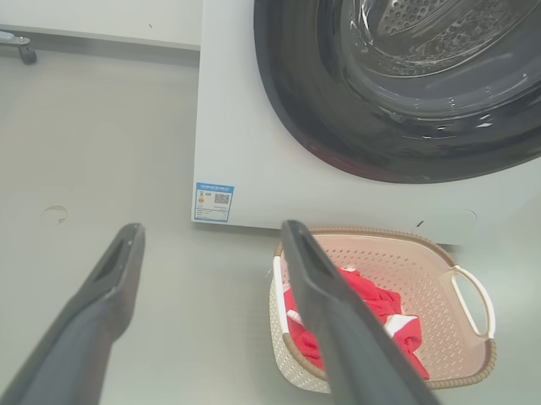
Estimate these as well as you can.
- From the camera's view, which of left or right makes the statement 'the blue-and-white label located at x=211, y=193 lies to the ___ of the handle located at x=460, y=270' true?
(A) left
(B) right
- (A) left
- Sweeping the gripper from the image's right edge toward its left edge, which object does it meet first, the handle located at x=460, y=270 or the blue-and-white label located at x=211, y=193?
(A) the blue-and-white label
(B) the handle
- (B) the handle
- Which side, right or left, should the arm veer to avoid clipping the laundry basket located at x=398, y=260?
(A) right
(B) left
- (B) left
